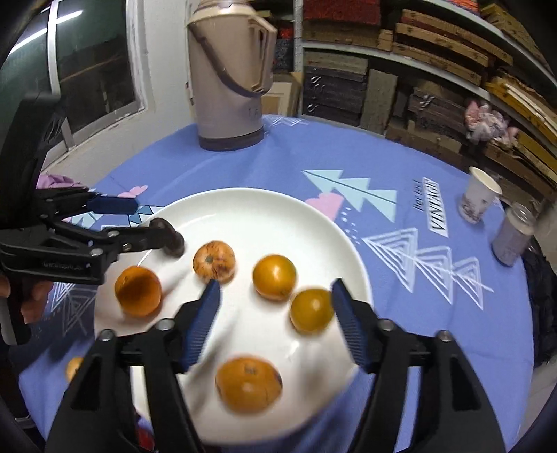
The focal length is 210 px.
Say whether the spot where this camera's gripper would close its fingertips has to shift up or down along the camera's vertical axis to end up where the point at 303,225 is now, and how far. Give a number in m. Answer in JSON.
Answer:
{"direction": "up", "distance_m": 0.041}

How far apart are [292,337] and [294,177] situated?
246 mm

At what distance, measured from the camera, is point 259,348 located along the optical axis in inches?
6.10

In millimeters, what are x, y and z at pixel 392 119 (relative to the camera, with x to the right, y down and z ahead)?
(766, -721, 1113)

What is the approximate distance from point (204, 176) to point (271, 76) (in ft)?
0.798

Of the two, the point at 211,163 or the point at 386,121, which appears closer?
the point at 211,163

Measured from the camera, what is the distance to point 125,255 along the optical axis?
193 mm

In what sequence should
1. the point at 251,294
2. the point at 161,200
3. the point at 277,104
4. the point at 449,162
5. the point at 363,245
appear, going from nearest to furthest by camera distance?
1. the point at 251,294
2. the point at 363,245
3. the point at 161,200
4. the point at 449,162
5. the point at 277,104

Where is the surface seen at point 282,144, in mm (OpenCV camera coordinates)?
(15, -180, 429)

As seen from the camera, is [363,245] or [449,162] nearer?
[363,245]

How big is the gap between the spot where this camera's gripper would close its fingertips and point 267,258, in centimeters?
4.7

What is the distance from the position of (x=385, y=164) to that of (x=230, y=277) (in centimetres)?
37.1

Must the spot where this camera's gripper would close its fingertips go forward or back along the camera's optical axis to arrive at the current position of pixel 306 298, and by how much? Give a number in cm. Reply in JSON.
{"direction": "forward", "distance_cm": 2.2}

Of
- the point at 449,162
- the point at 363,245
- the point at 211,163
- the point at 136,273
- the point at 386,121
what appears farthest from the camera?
the point at 386,121

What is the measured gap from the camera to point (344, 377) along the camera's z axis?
0.114 metres

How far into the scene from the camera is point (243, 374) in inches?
4.33

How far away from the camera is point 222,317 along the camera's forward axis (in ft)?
0.571

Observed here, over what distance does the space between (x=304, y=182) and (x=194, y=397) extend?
0.311m

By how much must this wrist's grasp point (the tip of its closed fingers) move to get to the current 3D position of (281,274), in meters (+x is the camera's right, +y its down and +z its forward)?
(0.004, -0.001, 0.036)

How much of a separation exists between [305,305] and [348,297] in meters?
0.059

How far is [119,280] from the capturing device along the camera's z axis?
150 millimetres

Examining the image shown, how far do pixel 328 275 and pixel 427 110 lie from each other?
3.980 feet

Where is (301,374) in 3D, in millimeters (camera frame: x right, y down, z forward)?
(21, 111, 137)

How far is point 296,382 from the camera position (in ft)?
0.432

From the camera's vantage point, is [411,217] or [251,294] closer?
[251,294]

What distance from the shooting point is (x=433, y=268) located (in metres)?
0.208

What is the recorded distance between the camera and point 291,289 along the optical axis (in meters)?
0.169
